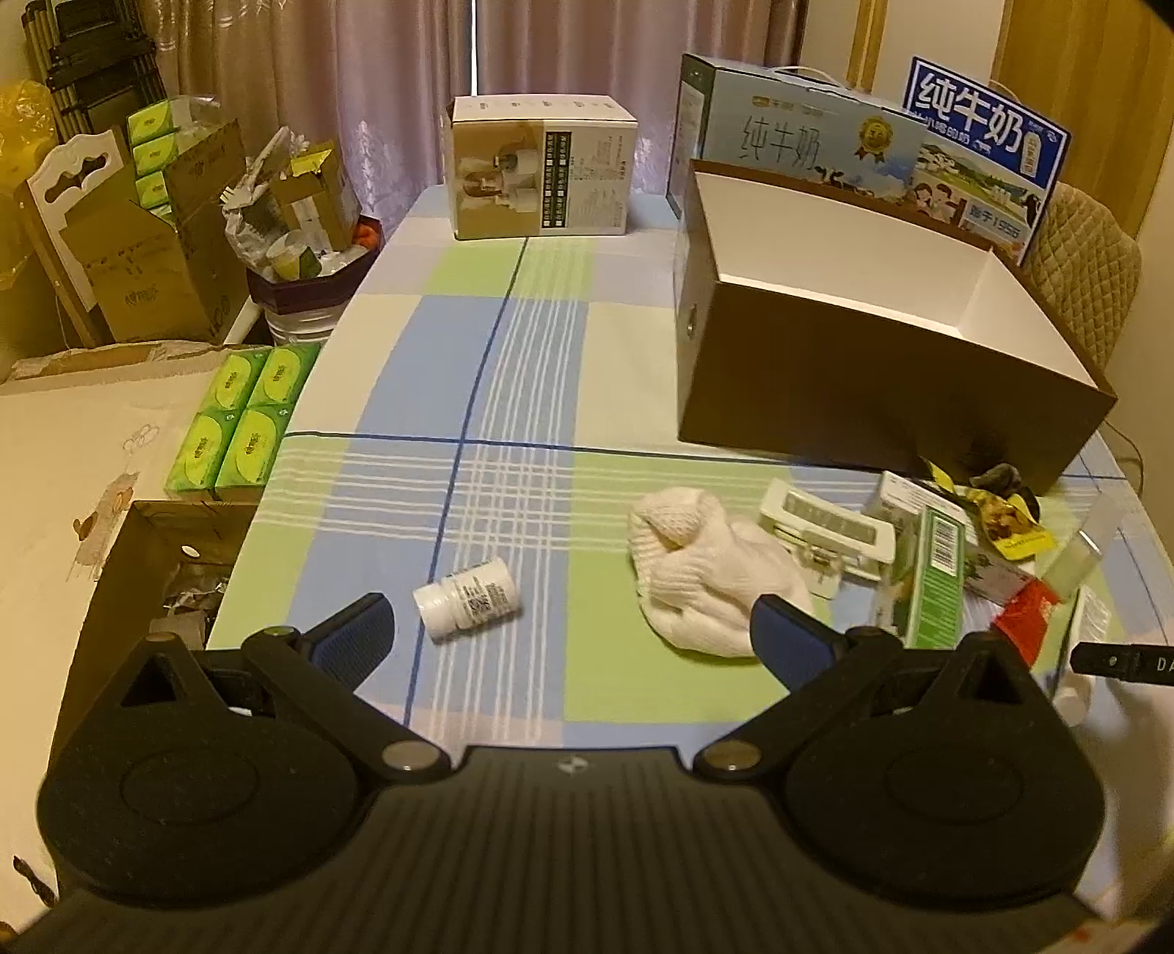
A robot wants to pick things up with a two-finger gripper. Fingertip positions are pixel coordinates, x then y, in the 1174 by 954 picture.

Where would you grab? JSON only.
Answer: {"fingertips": [[390, 644], [541, 571]]}

